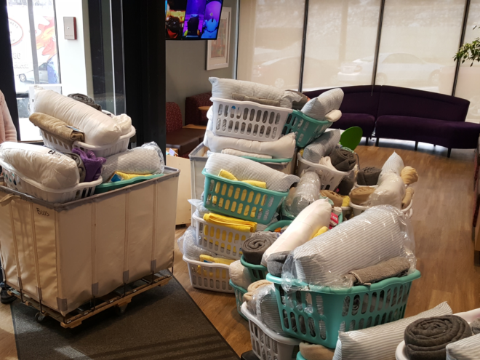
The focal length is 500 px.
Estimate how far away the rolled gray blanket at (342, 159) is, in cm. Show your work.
Edge pixels: (330, 159), (356, 159)
Physical span ≈ 17.2 cm
Span in the image = 356 - 330 = 26 px
Distance = focal length * physical span / span in the image = 500 * 17.2 / 26 = 330.8 cm
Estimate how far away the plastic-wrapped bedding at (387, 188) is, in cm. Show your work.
Edge pixels: (390, 171), (390, 205)
Physical span ≈ 20.6 cm
Span in the image = 205 - 171 = 34 px
Distance = focal length * physical span / span in the image = 500 * 20.6 / 34 = 302.9 cm
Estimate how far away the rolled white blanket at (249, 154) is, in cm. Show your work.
Edge pixels: (221, 150), (272, 158)
Physical span ≈ 31.1 cm
Span in the image = sqrt((272 - 221)^2 + (158 - 150)^2) = 52 px
Distance = focal length * physical span / span in the image = 500 * 31.1 / 52 = 299.0 cm
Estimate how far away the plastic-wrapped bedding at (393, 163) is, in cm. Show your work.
Edge pixels: (394, 151), (381, 173)
Physical span ≈ 17.8 cm
Span in the image = sqrt((394 - 381)^2 + (173 - 151)^2) = 26 px
Distance = focal length * physical span / span in the image = 500 * 17.8 / 26 = 342.3 cm
